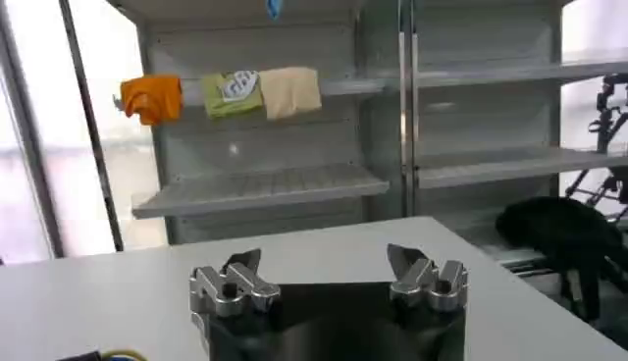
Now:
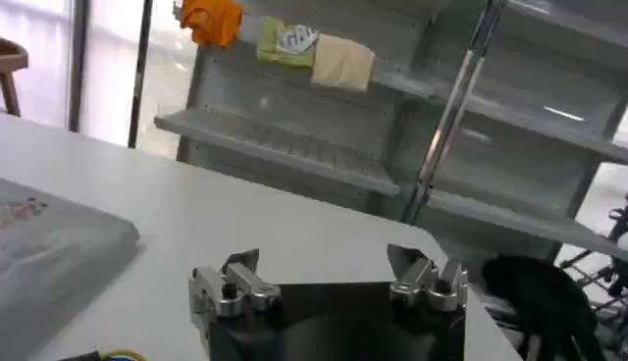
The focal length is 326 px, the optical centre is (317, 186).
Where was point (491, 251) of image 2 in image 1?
[498, 207]
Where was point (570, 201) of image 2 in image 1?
[549, 131]
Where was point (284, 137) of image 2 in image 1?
[263, 179]
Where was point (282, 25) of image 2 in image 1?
[221, 78]
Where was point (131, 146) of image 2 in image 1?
[119, 249]
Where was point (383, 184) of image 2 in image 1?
[371, 186]
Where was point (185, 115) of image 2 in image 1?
[162, 195]
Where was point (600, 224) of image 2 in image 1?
[584, 141]
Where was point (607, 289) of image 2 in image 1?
[618, 198]
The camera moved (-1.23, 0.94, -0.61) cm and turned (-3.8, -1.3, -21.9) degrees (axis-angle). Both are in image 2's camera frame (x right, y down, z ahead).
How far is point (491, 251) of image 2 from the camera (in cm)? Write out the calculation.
In image 1: (498, 207)
Lens distortion: small
Without the rotation = (498, 207) rotated by (3.8, 1.3, 21.9) degrees = (489, 254)
Parallax in y = 254 - 251 = 3 px, too small to triangulate
Depth ≈ 160.6 cm
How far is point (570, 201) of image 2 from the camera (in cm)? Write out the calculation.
In image 1: (549, 131)
Lens distortion: small
Without the rotation = (549, 131) rotated by (3.8, 1.3, 21.9) degrees = (569, 202)
Parallax in x = 569 - 570 = -1 px, too small to triangulate
Depth ≈ 159.0 cm
